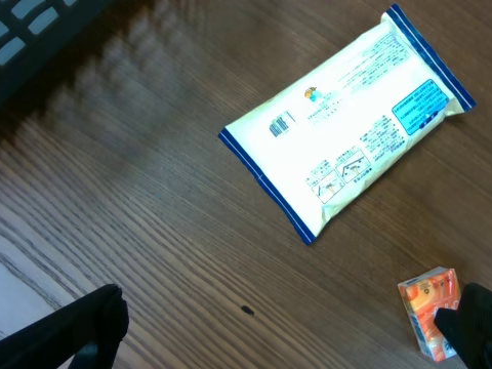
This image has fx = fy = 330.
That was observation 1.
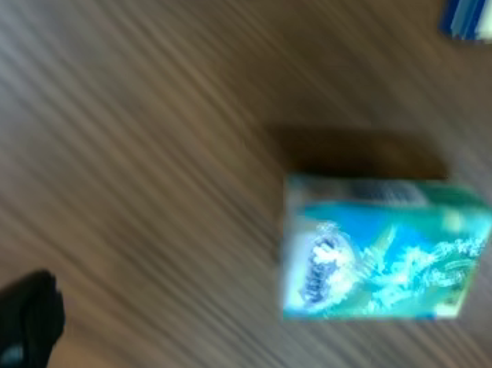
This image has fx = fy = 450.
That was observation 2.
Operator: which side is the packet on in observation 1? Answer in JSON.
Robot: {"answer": "right"}
